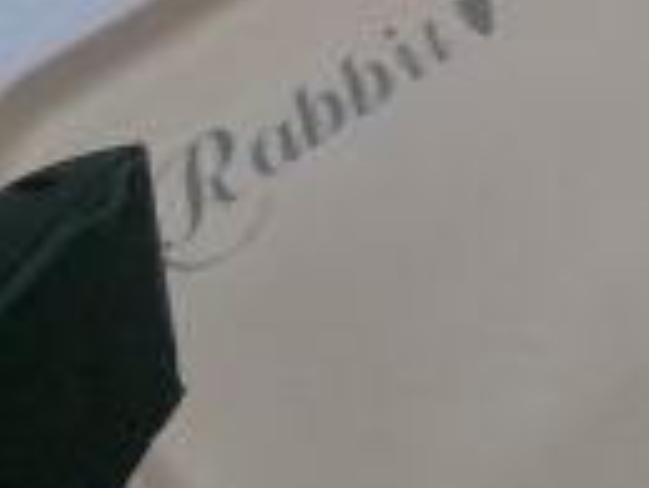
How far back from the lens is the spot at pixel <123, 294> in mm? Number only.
101
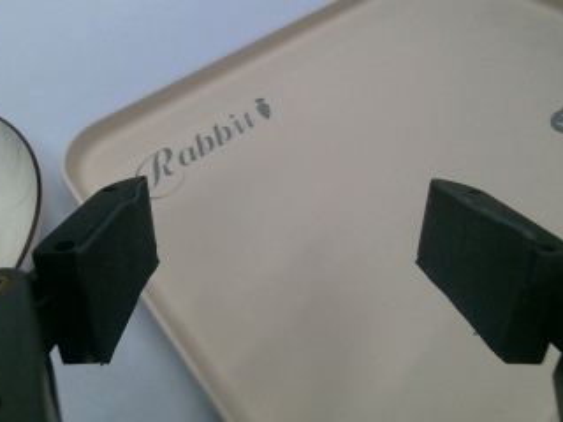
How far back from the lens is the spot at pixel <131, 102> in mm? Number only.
234
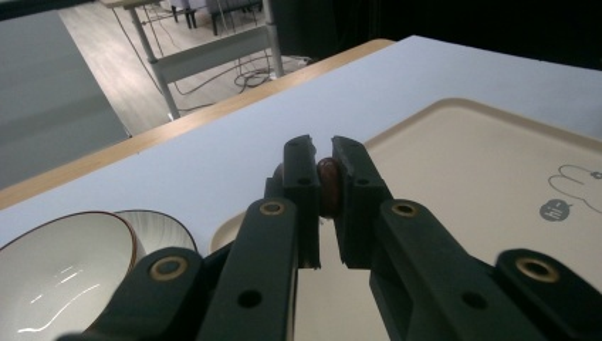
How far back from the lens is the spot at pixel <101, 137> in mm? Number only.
1610
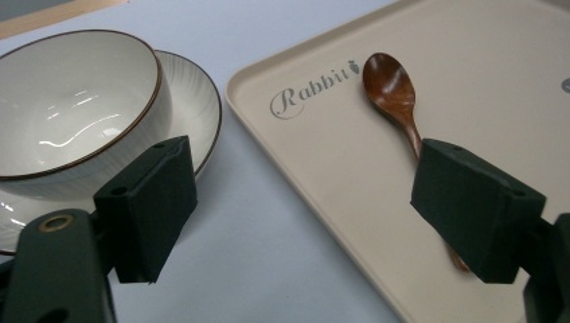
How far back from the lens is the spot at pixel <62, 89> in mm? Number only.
202
